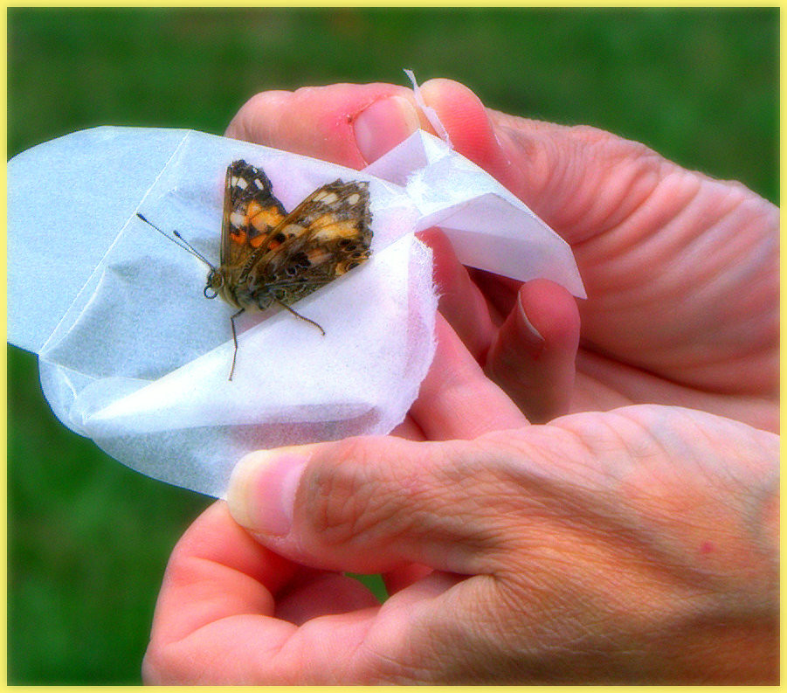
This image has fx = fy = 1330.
The real-world width of the butterfly is close to 0.041 meters.
